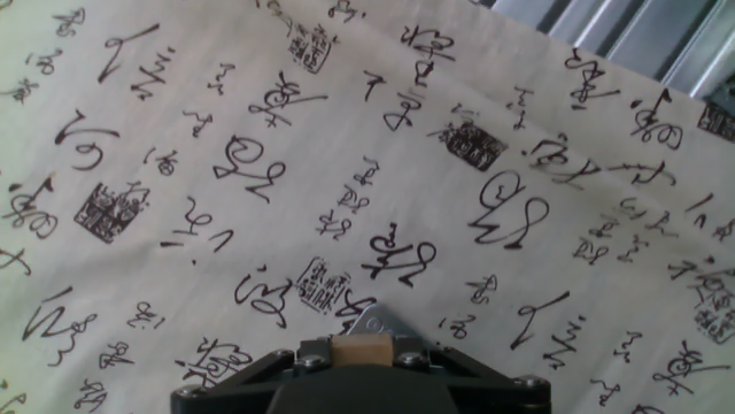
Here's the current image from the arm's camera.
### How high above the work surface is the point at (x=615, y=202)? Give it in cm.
~2.5cm

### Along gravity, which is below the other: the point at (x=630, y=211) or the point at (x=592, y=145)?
the point at (x=592, y=145)

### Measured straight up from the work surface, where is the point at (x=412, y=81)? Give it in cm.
~3.2cm

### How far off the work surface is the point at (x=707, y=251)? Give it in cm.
~2.6cm

